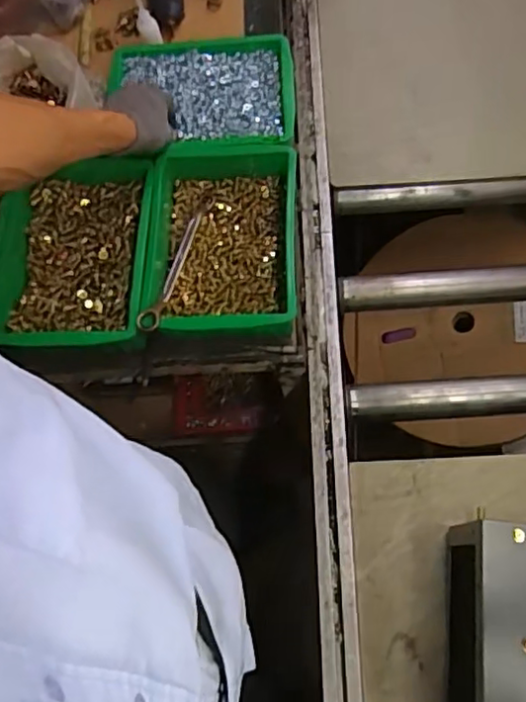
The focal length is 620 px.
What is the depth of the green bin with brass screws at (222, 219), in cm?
77.5
